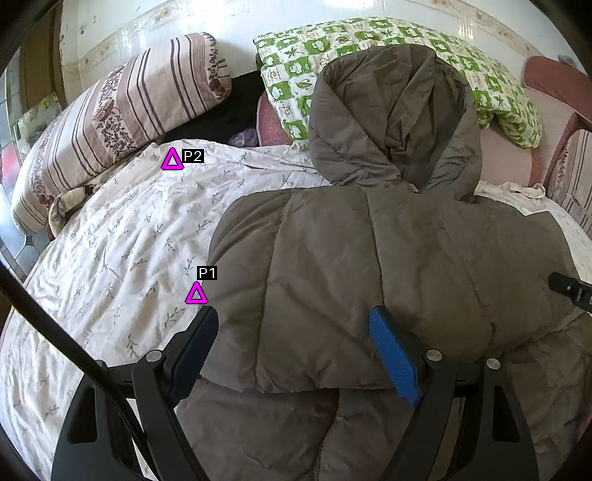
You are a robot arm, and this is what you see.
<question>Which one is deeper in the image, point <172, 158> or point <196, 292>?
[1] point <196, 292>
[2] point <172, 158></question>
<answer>2</answer>
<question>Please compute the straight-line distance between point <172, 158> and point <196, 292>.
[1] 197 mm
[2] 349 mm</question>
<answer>2</answer>
